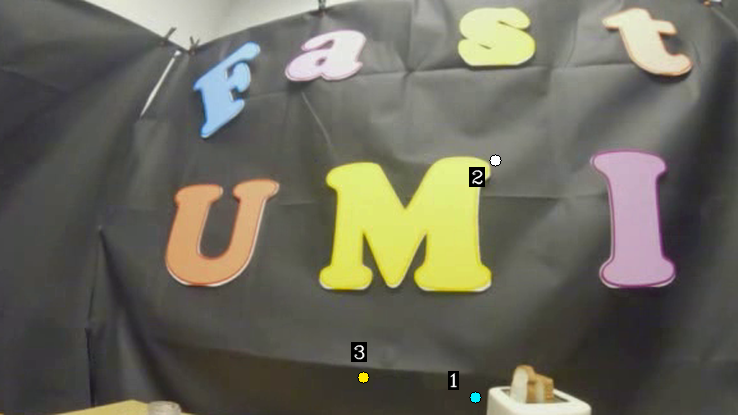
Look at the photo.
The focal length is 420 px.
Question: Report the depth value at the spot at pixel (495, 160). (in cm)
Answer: 84.5cm

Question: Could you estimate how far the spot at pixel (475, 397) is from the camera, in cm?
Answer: 66.5cm

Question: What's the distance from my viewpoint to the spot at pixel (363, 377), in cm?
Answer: 73.3cm

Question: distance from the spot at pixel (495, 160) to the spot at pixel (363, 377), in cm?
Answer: 57.9cm

